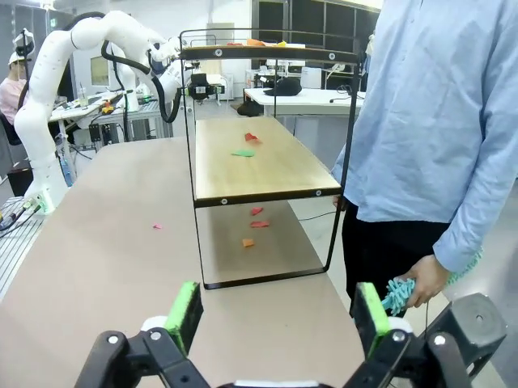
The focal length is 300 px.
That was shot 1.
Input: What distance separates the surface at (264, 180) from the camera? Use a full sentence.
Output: Relative to the camera, the surface at (264, 180) sits at a depth of 15 in.
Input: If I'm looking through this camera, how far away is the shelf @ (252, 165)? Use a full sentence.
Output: The z-distance from the camera to the shelf @ (252, 165) is 16 in.
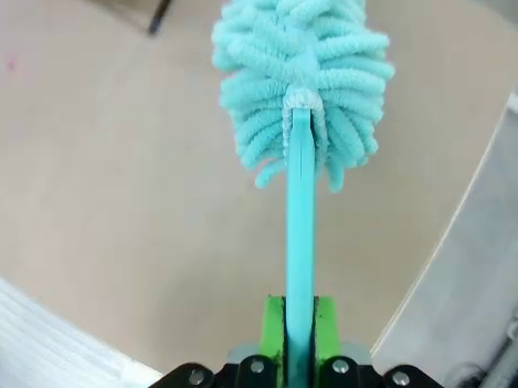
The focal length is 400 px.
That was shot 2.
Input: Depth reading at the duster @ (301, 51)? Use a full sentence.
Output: The range from the camera to the duster @ (301, 51) is 5 in.
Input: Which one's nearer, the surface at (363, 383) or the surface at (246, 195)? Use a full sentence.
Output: Depth-wise, of the surface at (363, 383) and the surface at (246, 195), the nearer is the surface at (363, 383).
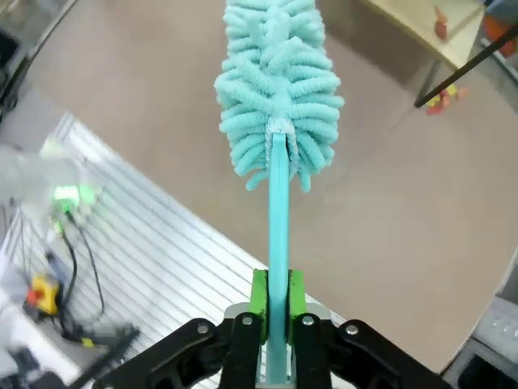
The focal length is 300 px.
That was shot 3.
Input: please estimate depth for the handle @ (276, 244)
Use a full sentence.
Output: Seen from the camera, the handle @ (276, 244) lies at a depth of 5 in.
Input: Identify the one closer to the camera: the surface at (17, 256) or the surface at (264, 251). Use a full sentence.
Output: In the depth comparison of the surface at (17, 256) and the surface at (264, 251), the closer one is the surface at (264, 251).
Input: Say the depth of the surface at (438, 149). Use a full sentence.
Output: The surface at (438, 149) sits 17 in from the camera.
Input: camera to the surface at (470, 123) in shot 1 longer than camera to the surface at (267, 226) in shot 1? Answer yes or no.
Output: no
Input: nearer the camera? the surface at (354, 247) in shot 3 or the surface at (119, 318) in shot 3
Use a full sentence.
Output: The surface at (354, 247) in shot 3 and the surface at (119, 318) in shot 3 differ in depth, and the closer of them is the surface at (354, 247) in shot 3.
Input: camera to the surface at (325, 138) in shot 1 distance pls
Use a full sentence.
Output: The scene depth at the surface at (325, 138) in shot 1 is 83 in.
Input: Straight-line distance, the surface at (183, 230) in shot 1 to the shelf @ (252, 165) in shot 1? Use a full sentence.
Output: The surface at (183, 230) in shot 1 and the shelf @ (252, 165) in shot 1 sit about 10 in from each other.
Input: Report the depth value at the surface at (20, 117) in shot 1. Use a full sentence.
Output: The image puts the surface at (20, 117) in shot 1 at a depth of 27 in.
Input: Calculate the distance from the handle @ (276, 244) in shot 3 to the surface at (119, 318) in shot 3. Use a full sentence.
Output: Measured in 3D, the distance from the handle @ (276, 244) in shot 3 to the surface at (119, 318) in shot 3 is 26 in.
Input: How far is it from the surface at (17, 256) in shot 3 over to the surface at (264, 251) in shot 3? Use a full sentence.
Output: As the crow flies, the surface at (17, 256) in shot 3 to the surface at (264, 251) in shot 3 is 28 in.
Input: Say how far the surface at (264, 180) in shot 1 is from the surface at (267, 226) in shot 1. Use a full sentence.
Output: The straight-line distance between the surface at (264, 180) in shot 1 and the surface at (267, 226) in shot 1 is 8 in.
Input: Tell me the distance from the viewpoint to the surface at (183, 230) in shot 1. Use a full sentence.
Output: The surface at (183, 230) in shot 1 lies at roughly 23 in from the camera.
